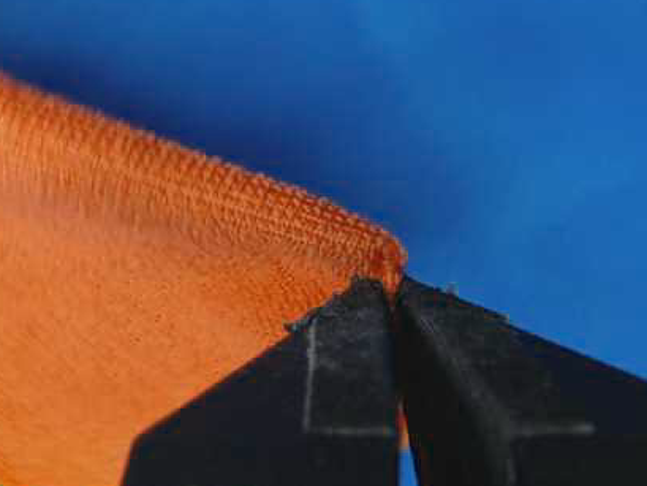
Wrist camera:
1. More than 13 cm between the camera and the point at (x=529, y=113)? Return a boolean.
true
2. i need the depth for the point at (x=605, y=295)
Give it in cm. Reply in plain English.
About 27.6 cm.
3. Looking at this photo, what's the depth of the point at (x=639, y=179), in cm? Reply in plain English.
Estimated at 28.2 cm.
4. In three-dimensional space, how far apart are the point at (x=435, y=41) and the point at (x=605, y=295), in cm? Reply in plain English.
8.2 cm
5. Depth to the point at (x=435, y=41), please. Give it in cm. Reply in plain English.
The camera is 28.0 cm from the point at (x=435, y=41).
6. Less than 20 cm from the camera: is that where the point at (x=469, y=174) is? Return a boolean.
false
7. Tell me the distance from the viewpoint to the point at (x=557, y=140). Give it in cm. Reply in plain English.
28.0 cm.
8. Distance, the point at (x=469, y=174) to the point at (x=633, y=11), in cm? Reply in plain English.
Just about 6.5 cm.
